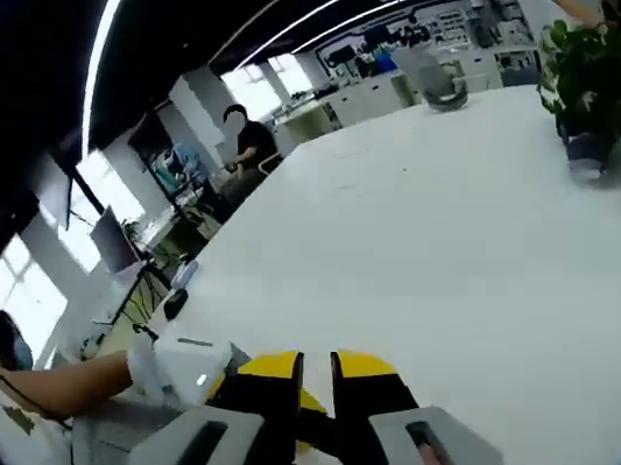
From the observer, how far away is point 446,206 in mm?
383

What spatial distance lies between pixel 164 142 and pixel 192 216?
37.00 inches

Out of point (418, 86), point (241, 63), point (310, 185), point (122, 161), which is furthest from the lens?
point (241, 63)

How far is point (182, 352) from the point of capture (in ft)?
0.493

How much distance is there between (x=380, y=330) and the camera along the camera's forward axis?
0.284 m

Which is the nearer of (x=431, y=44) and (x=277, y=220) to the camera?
(x=277, y=220)

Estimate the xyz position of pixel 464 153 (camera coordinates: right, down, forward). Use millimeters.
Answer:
(359, -190, 475)

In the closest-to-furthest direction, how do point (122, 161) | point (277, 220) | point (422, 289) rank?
point (422, 289), point (277, 220), point (122, 161)

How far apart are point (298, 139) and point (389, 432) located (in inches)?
129.29

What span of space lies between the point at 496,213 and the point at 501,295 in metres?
0.151

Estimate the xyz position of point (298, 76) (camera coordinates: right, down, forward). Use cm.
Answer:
(-32.3, -397.7, 535.0)

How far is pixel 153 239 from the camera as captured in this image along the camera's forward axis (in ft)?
6.555

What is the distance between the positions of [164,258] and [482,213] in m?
2.852

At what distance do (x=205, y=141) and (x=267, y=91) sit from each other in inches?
80.97

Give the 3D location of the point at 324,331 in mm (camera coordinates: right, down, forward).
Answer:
(19, 140, 328)

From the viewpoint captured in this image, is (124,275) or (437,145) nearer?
(437,145)

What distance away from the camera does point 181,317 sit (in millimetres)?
567

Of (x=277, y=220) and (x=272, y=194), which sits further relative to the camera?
(x=272, y=194)

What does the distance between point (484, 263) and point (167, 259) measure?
284.4 cm

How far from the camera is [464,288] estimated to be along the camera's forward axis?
0.853 feet

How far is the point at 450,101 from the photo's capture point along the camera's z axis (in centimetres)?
67.5

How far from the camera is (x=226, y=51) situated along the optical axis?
12.234ft

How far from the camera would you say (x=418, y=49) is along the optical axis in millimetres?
1184
